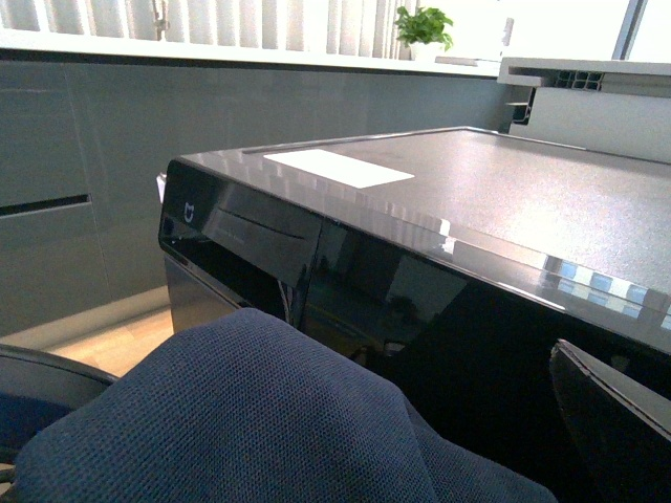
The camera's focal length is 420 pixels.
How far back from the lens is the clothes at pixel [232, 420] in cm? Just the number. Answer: 8.5
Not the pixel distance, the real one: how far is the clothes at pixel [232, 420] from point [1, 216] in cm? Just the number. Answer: 138.5
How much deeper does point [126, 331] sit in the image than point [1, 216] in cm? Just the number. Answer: 34.4
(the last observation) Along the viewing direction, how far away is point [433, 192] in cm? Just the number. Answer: 32.6
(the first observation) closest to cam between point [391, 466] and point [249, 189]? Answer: point [391, 466]
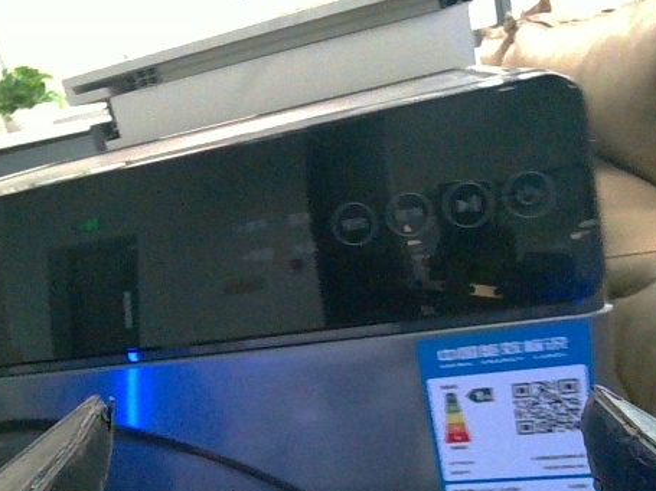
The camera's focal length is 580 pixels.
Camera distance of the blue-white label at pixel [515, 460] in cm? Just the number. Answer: 25.3
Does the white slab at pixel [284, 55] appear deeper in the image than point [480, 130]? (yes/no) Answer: yes
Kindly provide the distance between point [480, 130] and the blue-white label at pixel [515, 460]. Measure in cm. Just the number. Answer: 14.3
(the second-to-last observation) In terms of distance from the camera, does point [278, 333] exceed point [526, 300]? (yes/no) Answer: no
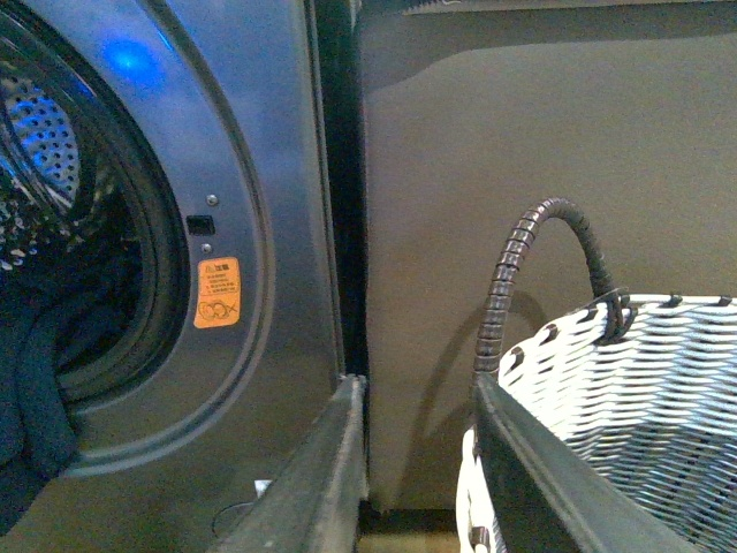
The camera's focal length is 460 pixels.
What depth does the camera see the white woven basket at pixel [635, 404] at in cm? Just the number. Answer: 35.2
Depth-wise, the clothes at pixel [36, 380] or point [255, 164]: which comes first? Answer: point [255, 164]
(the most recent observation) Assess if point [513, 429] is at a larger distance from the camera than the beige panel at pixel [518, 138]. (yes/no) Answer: no
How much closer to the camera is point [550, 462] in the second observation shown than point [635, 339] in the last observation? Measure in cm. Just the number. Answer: 6.1
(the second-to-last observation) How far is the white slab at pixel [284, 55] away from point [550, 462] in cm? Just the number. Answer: 62.3
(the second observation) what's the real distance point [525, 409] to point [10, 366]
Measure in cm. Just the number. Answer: 26.0
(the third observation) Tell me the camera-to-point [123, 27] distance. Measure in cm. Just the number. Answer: 25.8
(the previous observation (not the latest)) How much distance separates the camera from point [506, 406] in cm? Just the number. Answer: 24.9
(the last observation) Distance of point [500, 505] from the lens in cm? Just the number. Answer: 8.4
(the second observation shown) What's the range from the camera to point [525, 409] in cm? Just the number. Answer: 24.8
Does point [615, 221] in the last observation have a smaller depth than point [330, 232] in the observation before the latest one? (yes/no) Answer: no
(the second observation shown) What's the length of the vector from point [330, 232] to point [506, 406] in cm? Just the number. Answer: 10.6
